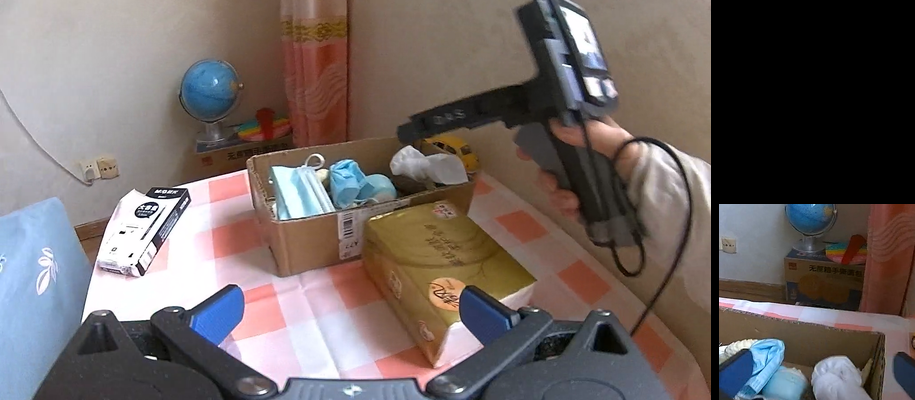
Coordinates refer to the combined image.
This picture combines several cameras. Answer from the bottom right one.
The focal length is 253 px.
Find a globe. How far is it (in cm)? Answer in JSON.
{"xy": [812, 212], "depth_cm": 92.5}
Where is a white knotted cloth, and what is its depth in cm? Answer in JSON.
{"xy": [839, 378], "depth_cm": 20.8}
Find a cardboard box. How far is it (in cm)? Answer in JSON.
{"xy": [799, 331], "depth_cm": 27.1}
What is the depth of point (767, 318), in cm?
27.4
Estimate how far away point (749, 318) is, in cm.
27.9
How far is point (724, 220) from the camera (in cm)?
121.3
